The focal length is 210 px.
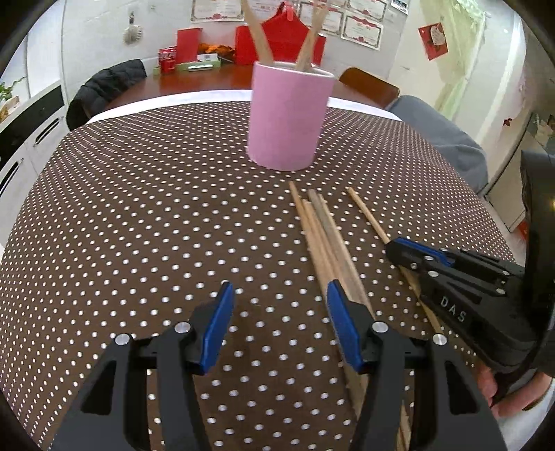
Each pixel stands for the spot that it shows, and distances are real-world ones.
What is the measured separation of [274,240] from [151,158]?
179mm

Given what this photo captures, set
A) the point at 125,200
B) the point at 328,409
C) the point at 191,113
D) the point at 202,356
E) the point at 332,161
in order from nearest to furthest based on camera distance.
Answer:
1. the point at 202,356
2. the point at 328,409
3. the point at 125,200
4. the point at 332,161
5. the point at 191,113

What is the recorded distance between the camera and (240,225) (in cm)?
16.9

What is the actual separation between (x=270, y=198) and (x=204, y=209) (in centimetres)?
5.8

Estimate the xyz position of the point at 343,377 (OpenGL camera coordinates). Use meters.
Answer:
(0.040, -0.091, -0.107)

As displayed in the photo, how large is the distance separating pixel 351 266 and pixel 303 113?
0.139m

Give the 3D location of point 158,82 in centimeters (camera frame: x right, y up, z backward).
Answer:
(-37.7, 46.7, -46.5)

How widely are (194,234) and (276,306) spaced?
82 mm

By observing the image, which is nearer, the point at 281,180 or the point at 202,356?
the point at 202,356

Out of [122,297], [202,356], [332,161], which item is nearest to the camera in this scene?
[202,356]

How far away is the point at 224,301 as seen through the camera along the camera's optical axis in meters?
0.099

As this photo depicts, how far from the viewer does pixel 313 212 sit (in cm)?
18.6

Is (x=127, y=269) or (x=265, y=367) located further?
(x=127, y=269)

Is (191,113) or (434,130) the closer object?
(191,113)

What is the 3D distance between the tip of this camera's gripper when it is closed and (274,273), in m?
0.019

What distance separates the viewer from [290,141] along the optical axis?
0.195m

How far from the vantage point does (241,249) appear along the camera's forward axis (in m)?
0.155

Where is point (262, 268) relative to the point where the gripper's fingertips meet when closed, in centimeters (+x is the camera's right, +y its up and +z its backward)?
(-1.1, 0.9, -1.8)

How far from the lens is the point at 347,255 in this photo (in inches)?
6.32

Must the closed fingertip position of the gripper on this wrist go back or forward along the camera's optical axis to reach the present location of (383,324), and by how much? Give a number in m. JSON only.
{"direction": "back", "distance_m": 0.056}

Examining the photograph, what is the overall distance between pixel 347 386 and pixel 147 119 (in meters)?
0.429

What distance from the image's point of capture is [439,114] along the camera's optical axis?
0.466 metres

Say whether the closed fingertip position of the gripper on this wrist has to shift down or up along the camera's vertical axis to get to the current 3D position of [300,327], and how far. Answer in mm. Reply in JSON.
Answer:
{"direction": "down", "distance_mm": 26}

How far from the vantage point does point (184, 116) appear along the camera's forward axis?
28.7 cm

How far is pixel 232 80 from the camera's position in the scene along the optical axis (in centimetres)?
47.3

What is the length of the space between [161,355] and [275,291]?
0.092m

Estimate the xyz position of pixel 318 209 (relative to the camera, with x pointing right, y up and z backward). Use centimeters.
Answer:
(3.5, 2.0, -18.7)
